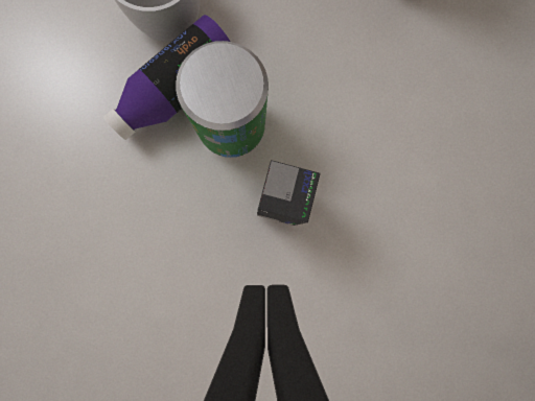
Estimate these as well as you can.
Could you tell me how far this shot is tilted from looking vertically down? 6 degrees
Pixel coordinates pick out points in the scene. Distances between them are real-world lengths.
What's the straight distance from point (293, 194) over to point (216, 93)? 10 centimetres
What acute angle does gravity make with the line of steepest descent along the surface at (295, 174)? 90 degrees
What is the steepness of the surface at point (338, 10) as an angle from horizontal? 0 degrees
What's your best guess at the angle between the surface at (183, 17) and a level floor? 85 degrees
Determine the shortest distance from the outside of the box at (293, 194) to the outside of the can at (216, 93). 3 centimetres
